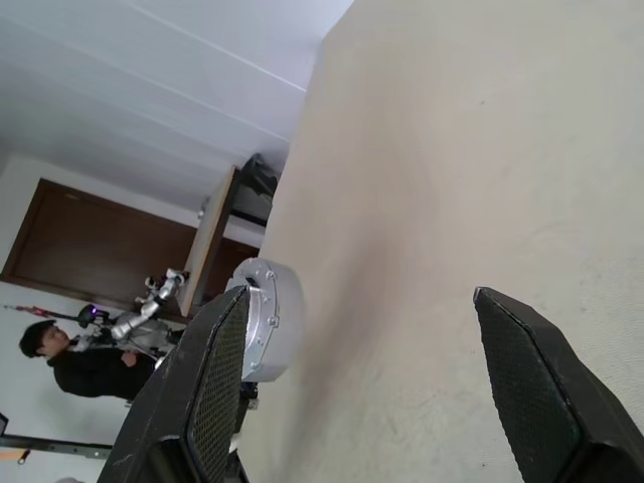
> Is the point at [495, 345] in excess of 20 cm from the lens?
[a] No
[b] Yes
a
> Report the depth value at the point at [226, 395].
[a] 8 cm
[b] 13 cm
a
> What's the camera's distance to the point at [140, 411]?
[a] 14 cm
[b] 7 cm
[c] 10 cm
b
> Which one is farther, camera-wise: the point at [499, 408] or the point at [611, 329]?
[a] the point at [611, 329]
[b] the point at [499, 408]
a
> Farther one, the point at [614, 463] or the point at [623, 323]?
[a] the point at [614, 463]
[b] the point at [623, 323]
b
